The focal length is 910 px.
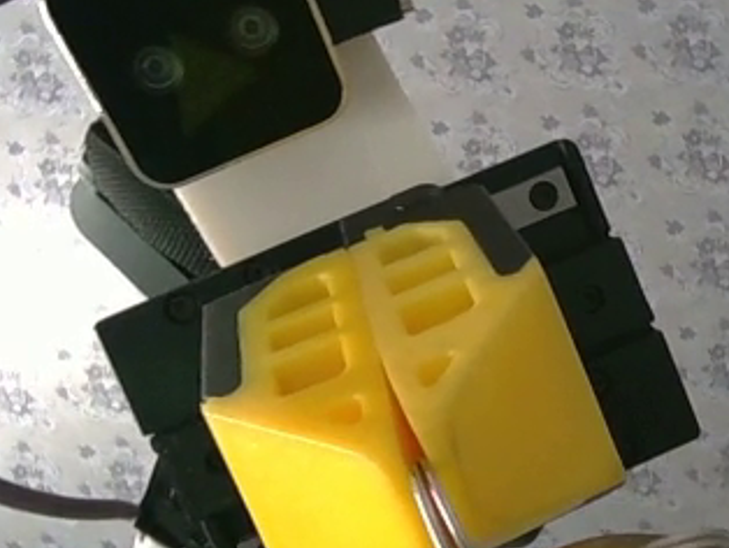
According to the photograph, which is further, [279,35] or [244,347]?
[279,35]

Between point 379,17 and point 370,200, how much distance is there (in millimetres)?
35

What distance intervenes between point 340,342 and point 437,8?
2.059 ft

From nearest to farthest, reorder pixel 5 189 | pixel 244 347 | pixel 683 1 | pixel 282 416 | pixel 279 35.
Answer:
1. pixel 282 416
2. pixel 244 347
3. pixel 279 35
4. pixel 683 1
5. pixel 5 189

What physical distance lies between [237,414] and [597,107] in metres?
0.635

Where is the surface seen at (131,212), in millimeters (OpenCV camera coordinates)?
(-63, -17, 258)

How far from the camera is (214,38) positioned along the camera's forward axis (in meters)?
0.164

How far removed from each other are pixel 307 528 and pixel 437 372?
0.026m

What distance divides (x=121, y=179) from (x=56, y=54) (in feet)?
1.846

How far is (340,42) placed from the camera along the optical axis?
0.584 ft

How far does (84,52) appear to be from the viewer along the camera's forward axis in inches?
6.34

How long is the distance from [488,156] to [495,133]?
0.019 meters

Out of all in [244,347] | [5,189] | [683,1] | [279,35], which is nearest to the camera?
[244,347]

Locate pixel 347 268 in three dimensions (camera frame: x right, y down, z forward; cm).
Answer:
(-0.2, -0.1, 14.7)

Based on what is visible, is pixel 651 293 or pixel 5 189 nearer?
pixel 651 293

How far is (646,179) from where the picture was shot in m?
0.704

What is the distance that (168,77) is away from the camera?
0.543 feet

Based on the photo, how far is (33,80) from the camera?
769 mm

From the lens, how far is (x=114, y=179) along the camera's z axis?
0.831ft

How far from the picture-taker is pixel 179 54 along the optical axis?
164 mm

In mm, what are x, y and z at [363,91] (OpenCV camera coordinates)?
(0, -35, 180)

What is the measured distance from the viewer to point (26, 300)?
79.7 cm

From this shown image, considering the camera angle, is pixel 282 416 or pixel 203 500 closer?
pixel 282 416
